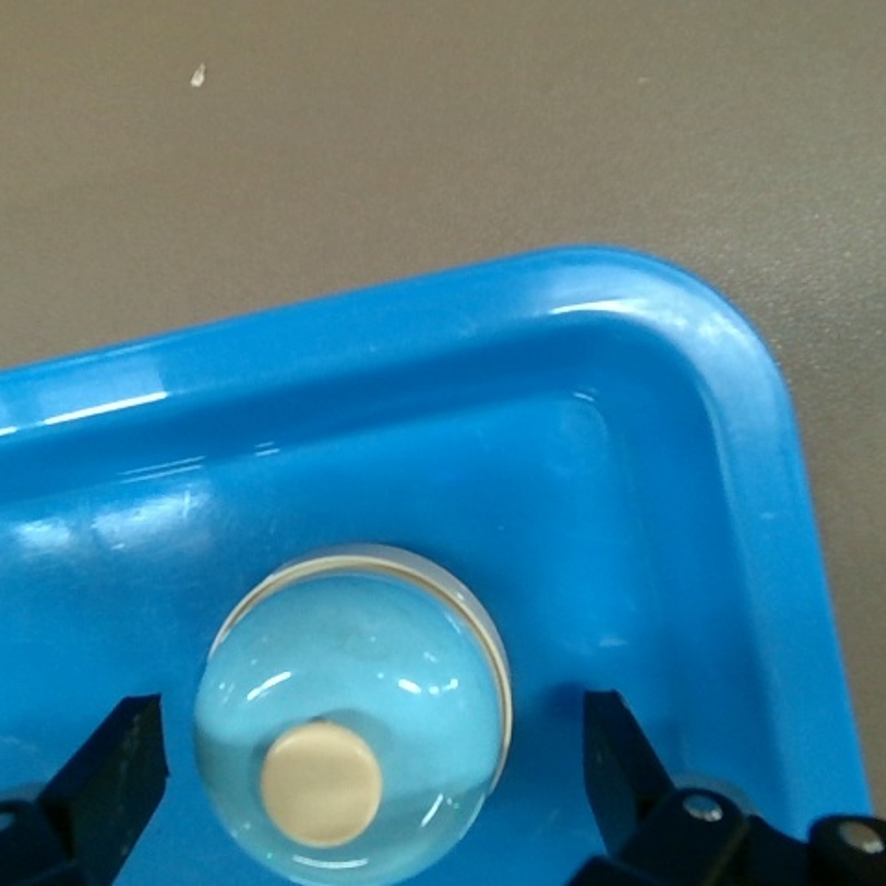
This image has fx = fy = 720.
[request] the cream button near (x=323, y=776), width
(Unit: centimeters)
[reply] Close to 2.0 cm.
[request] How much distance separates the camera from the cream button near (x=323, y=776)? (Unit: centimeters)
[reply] Looks like 11.5 cm.
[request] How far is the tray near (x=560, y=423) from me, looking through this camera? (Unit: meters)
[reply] Somewhere near 0.152 m.
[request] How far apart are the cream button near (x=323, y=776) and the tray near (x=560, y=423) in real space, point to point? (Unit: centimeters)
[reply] Roughly 8.2 cm.
